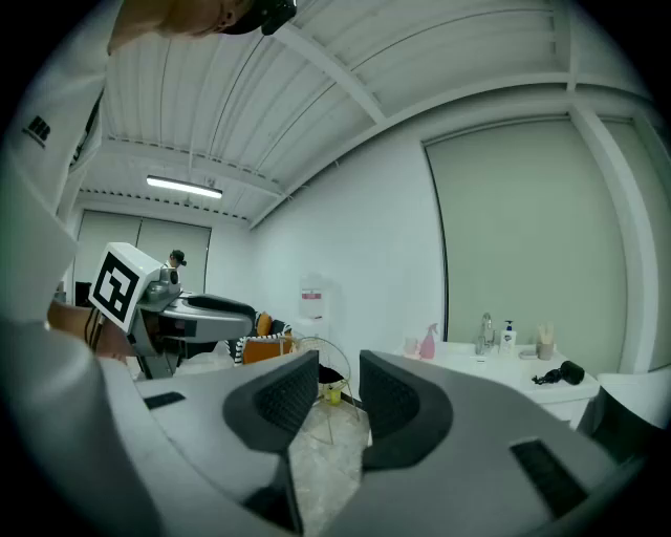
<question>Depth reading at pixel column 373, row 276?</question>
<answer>around 1.37 m</answer>
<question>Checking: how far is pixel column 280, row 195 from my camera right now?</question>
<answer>around 2.55 m</answer>
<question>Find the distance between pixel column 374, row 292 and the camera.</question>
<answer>around 1.35 m</answer>
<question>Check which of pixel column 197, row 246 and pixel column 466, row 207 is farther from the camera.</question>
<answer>pixel column 197, row 246</answer>
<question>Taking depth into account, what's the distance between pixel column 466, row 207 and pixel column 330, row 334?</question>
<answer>around 1.75 m</answer>
